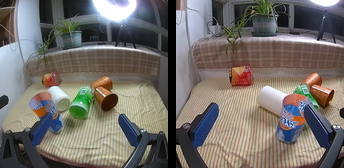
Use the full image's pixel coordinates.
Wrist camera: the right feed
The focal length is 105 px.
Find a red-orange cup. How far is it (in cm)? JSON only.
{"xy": [241, 76], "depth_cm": 42.6}
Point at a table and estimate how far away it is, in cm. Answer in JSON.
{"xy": [232, 120], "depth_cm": 29.5}
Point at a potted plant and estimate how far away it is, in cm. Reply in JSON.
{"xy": [264, 22], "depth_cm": 47.3}
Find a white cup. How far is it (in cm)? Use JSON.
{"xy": [270, 99], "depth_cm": 29.6}
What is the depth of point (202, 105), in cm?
34.2
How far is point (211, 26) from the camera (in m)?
0.566
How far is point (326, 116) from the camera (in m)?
0.287
